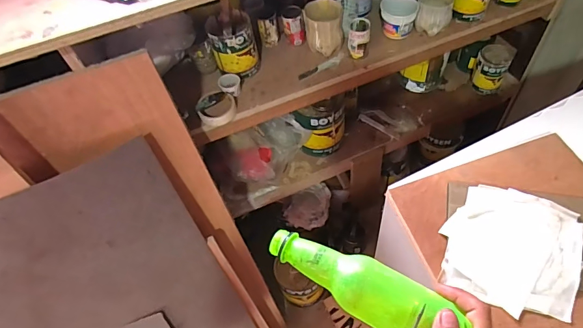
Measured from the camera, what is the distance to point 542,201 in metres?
0.53

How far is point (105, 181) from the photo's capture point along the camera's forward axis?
73.0 cm

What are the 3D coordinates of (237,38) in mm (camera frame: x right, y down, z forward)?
(-117, -281, 884)

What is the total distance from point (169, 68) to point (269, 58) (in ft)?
0.81

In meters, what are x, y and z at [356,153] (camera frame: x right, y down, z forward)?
(0.215, -0.035, 1.255)

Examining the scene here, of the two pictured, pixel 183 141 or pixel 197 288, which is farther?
pixel 197 288

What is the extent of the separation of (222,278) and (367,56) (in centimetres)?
66.9

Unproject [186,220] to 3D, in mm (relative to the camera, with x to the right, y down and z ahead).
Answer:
(-223, 123, 854)

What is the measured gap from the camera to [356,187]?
4.436 ft

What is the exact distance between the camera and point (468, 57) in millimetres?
1374

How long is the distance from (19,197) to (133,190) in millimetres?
173

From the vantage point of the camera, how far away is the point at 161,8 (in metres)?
0.63

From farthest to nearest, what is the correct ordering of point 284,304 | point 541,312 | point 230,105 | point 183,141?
point 284,304
point 230,105
point 183,141
point 541,312

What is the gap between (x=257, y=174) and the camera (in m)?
1.10

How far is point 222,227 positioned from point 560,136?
756mm

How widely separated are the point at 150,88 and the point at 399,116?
2.997 ft

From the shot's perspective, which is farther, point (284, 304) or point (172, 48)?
point (284, 304)

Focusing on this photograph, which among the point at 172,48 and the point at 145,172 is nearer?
the point at 145,172

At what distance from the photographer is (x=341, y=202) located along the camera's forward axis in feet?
4.74

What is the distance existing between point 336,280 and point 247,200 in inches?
34.14

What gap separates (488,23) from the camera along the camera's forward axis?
103.8 cm

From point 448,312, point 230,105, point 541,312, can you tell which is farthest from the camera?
point 230,105

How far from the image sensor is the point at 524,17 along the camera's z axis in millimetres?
1066
